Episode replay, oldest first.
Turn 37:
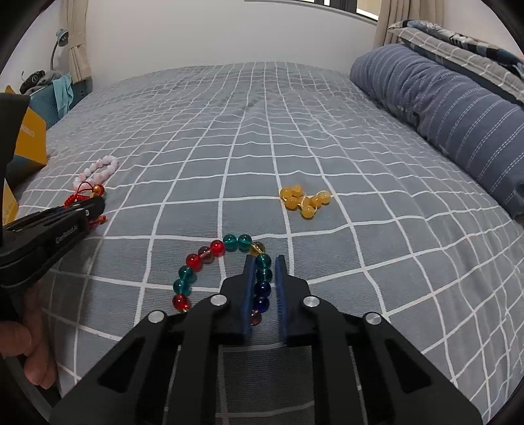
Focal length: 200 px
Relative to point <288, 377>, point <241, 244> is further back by 5 centimetres.
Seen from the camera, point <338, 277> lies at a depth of 12 centimetres.
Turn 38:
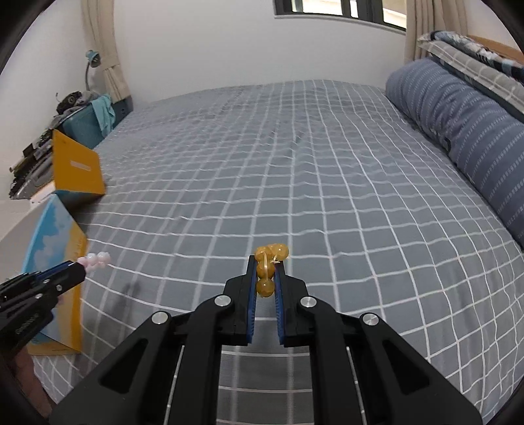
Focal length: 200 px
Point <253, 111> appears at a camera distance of 70 centimetres.
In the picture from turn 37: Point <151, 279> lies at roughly 10 centimetres from the camera.
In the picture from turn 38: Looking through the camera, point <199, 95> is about 88 centimetres away.
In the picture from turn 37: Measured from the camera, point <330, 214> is 16 centimetres away.
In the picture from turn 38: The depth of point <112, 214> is 32 centimetres.
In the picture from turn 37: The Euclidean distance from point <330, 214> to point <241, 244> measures 8 centimetres.
